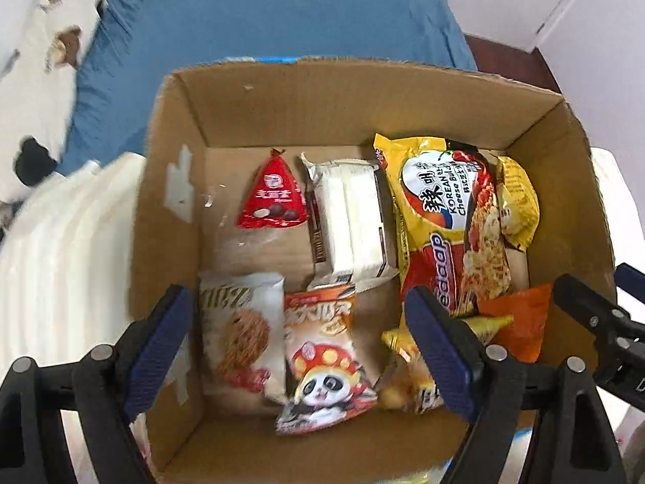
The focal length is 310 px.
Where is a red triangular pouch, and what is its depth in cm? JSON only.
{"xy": [273, 195], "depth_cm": 24.1}
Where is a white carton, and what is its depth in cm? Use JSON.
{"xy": [351, 223], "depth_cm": 23.4}
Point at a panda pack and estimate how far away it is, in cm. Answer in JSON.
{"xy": [325, 361], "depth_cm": 19.4}
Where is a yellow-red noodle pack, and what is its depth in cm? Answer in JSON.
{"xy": [447, 213], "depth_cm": 22.8}
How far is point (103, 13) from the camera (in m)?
0.787
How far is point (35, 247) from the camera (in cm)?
23.3
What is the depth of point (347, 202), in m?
0.239
